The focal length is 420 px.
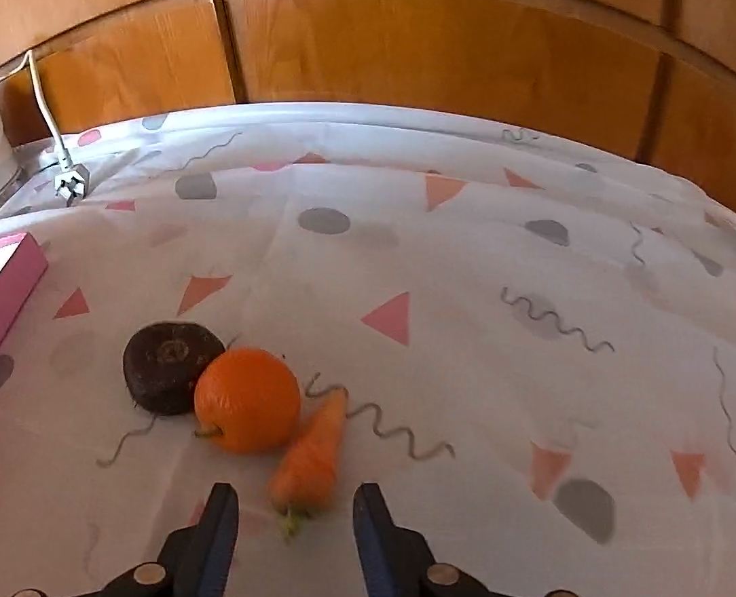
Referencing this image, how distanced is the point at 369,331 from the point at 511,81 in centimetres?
27.5

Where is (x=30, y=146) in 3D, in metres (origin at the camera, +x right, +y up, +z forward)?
(-0.403, 0.223, 0.377)

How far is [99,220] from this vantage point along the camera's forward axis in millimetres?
250

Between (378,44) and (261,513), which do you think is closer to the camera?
(261,513)

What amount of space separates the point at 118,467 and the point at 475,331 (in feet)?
0.55

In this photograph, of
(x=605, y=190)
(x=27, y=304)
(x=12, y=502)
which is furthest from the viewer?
(x=605, y=190)

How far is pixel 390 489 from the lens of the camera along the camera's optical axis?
5.41 inches

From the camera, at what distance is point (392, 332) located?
0.618ft

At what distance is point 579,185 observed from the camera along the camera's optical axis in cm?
29.8

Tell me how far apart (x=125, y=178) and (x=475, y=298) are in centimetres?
30.5

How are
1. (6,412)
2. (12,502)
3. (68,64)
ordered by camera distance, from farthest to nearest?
1. (68,64)
2. (6,412)
3. (12,502)

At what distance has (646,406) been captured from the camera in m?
0.17

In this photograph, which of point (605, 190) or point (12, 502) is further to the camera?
point (605, 190)

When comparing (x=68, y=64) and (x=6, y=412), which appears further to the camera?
(x=68, y=64)

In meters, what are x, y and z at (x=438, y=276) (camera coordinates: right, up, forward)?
(0.037, 0.012, 0.217)

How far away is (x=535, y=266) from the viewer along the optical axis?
0.745 ft

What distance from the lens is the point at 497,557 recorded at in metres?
0.12

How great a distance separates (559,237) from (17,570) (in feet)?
1.07

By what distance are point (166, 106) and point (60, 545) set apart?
408 mm

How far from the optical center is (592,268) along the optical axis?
8.95 inches

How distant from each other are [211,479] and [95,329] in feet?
0.38

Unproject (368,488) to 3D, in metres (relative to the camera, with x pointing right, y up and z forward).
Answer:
(0.001, -0.051, 0.105)

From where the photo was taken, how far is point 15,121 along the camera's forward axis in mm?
363
